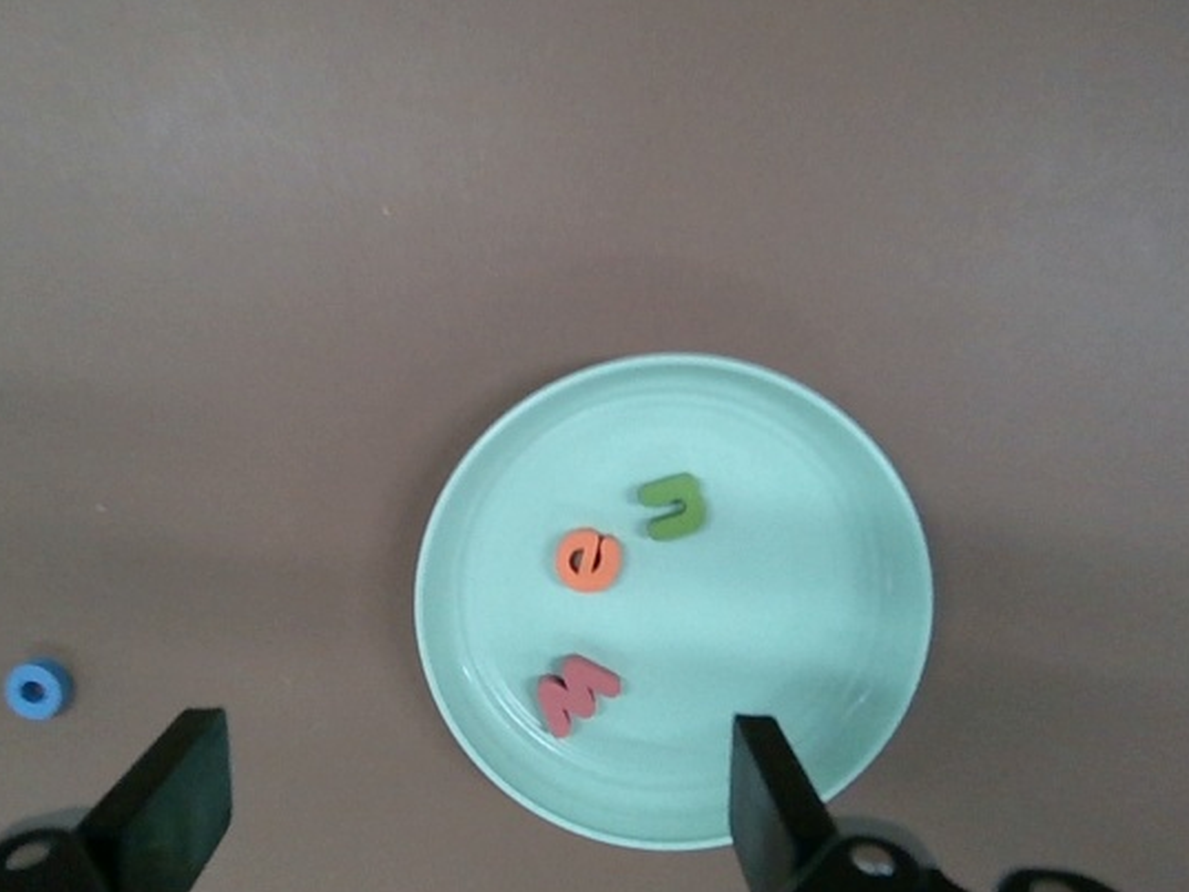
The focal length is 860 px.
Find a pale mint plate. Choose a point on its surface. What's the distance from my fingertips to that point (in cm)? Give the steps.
Where the fingertips would meet: at (487, 733), depth ≈ 16.4 cm
Pale mint plate: at (787, 612), depth ≈ 34.9 cm
Forward = object depth − fingertip depth = 34.9 − 16.4 = 18.5 cm
Right of the fingertips ≈ 11.0 cm
Down from the fingertips ≈ 1.8 cm
Total distance = √(forward² + right² + down²) = √(18.5² + 11.0² + 1.8²) = 21.6 cm
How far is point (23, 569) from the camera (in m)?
0.37
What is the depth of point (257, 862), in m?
0.38
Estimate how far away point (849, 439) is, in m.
0.32
